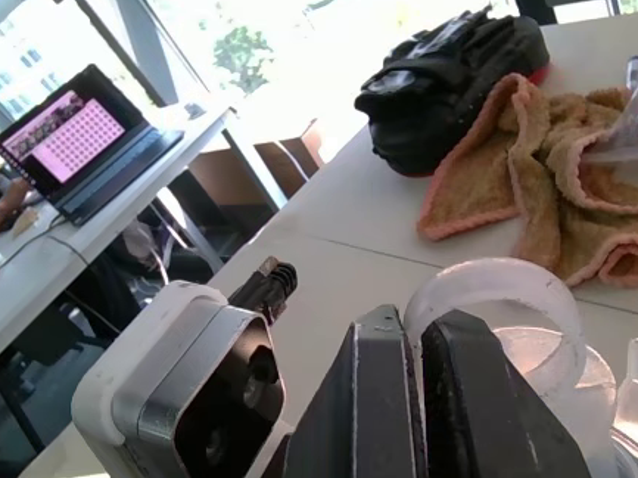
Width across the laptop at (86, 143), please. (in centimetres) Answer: Looks like 33.6 cm.
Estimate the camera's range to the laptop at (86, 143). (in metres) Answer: I'd say 1.505 m.
